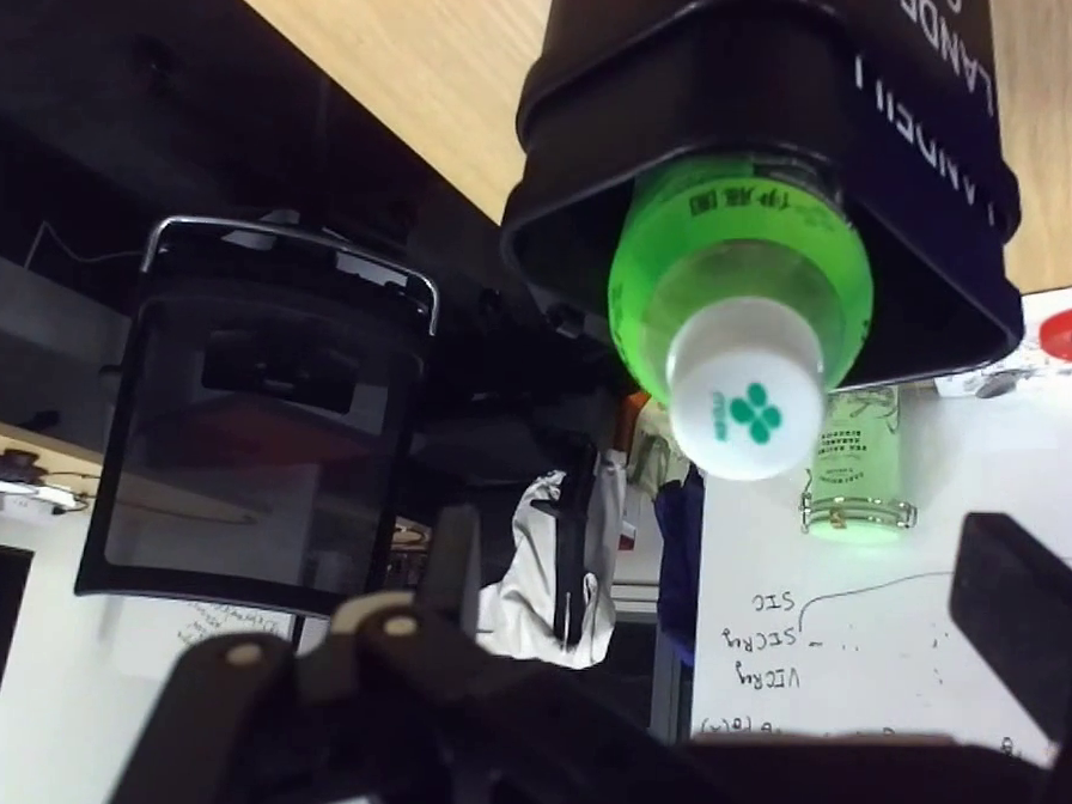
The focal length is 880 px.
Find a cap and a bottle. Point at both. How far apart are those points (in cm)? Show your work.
Cap: at (743, 357), depth ≈ 16.8 cm
Bottle: at (737, 279), depth ≈ 19.2 cm
Offset in the image plane ≈ 2.0 cm
Depth offset = 19.2 − 16.8 = 2.4 cm
Distance = √(offset in the image plane² + depth offset²) = √(2.0² + 2.4²) = 3.1 cm
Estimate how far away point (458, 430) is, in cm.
244.6
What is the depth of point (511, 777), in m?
0.09
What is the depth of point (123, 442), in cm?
142.0
